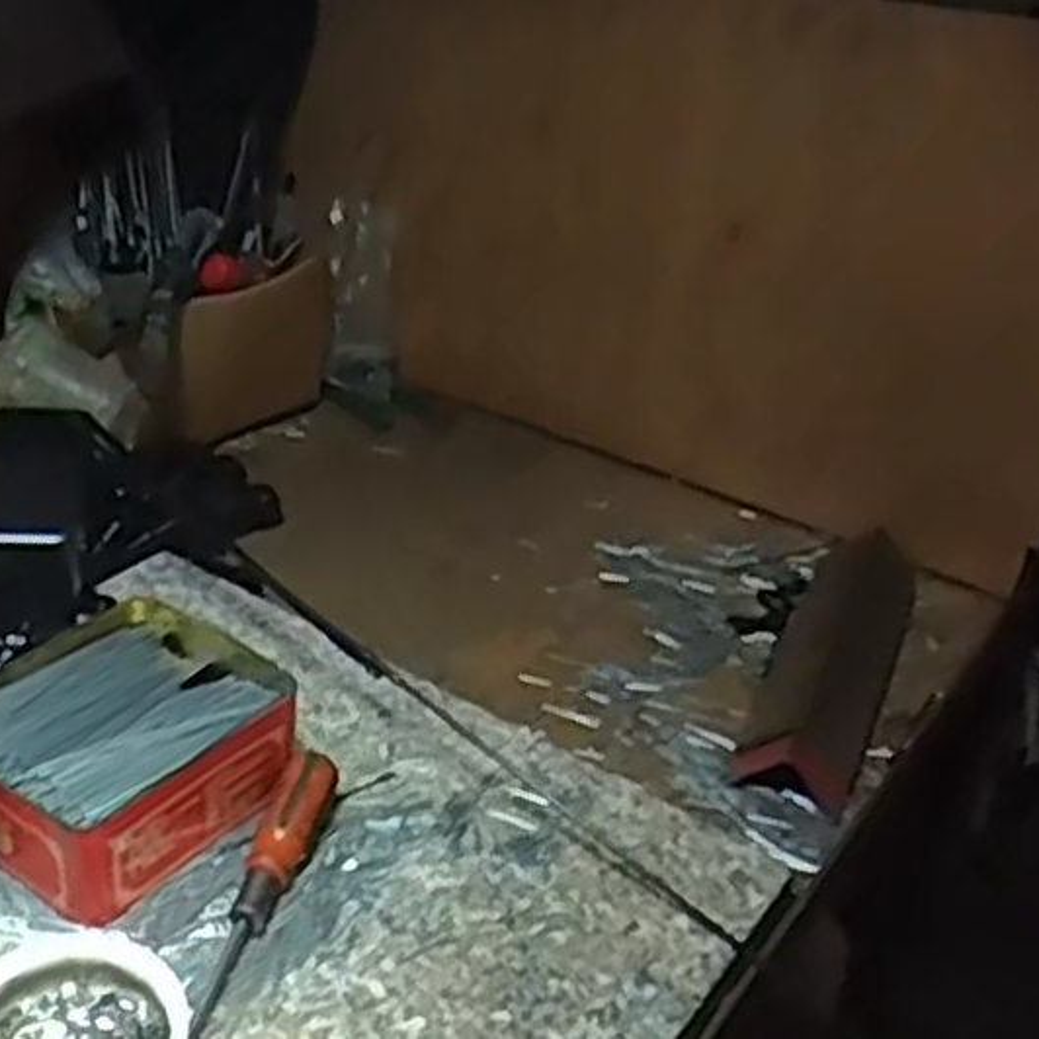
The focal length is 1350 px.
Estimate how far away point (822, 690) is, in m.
0.67
